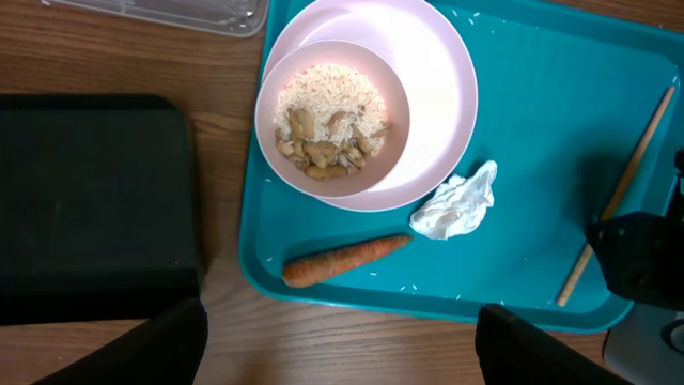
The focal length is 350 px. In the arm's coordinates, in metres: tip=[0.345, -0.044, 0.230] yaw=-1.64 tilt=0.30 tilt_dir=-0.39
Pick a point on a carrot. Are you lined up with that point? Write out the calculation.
Carrot: at (310, 271)
Where the gripper would land: (319, 193)
Error right in the image ≈ -0.008 m
Error up in the image ≈ -0.076 m
Image right, in the arm's axes = (cos(yaw), sin(yaw)) = (cos(-1.64), sin(-1.64)) = (-0.069, -0.998)
Image up, in the arm's axes = (-sin(yaw), cos(yaw)) = (0.998, -0.069)
Move = error right * image right + error up * image up = -0.008 * (-0.069, -0.998) + (-0.076) * (0.998, -0.069) = (-0.075, 0.013) m
Goal = tip + move = (0.345, -0.044) + (-0.075, 0.013) = (0.270, -0.031) m
Length of the move = sqrt((-0.075)^2 + 0.013^2) = 0.076 m
Lined up (within 0.02 m)? 0.076 >= 0.02, so no
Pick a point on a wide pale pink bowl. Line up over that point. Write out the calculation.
Wide pale pink bowl: at (331, 51)
Where the gripper would land: (319, 193)
Error right in the image ≈ 0.010 m
Error up in the image ≈ 0.111 m
Image right, in the arm's axes = (cos(yaw), sin(yaw)) = (cos(-1.64), sin(-1.64)) = (-0.069, -0.998)
Image up, in the arm's axes = (-sin(yaw), cos(yaw)) = (0.998, -0.069)
Move = error right * image right + error up * image up = 0.010 * (-0.069, -0.998) + 0.111 * (0.998, -0.069) = (0.110, -0.018) m
Goal = tip + move = (0.345, -0.044) + (0.110, -0.018) = (0.455, -0.062) m
Length of the move = sqrt(0.110^2 + (-0.018)^2) = 0.111 m
Lined up to begin with (within 0.02 m)? 0.111 >= 0.02, so no
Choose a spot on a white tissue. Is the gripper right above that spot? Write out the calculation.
White tissue: at (450, 215)
Where the gripper would land: (319, 193)
Error right in the image ≈ 0.121 m
Error up in the image ≈ -0.025 m
Image right, in the arm's axes = (cos(yaw), sin(yaw)) = (cos(-1.64), sin(-1.64)) = (-0.069, -0.998)
Image up, in the arm's axes = (-sin(yaw), cos(yaw)) = (0.998, -0.069)
Move = error right * image right + error up * image up = 0.121 * (-0.069, -0.998) + (-0.025) * (0.998, -0.069) = (-0.033, -0.119) m
Goal = tip + move = (0.345, -0.044) + (-0.033, -0.119) = (0.312, -0.163) m
Length of the move = sqrt((-0.033)^2 + (-0.119)^2) = 0.123 m
Lined up (within 0.02 m)? 0.123 >= 0.02, so no
